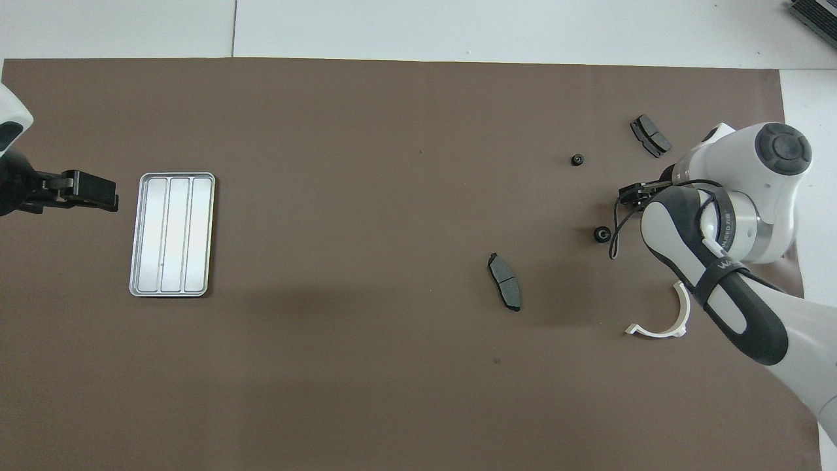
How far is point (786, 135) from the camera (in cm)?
54.2
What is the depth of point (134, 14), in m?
0.942
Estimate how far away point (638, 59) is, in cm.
93.7
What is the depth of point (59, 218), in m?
0.884
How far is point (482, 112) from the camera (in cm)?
92.2
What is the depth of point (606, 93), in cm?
92.4
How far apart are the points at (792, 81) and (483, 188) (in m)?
0.688
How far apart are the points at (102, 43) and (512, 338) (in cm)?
103.3
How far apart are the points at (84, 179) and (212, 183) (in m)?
0.419
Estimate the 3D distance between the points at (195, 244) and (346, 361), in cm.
36.5
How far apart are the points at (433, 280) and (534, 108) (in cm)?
41.1
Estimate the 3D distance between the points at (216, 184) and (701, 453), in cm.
105.0
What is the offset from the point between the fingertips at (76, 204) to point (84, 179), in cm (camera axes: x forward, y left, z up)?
-8.5, -7.3, 2.0
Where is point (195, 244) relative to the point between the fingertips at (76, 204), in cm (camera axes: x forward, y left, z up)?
30.2, 0.3, -5.5
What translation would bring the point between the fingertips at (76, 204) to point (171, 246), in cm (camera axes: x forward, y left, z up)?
30.3, 4.9, -6.0
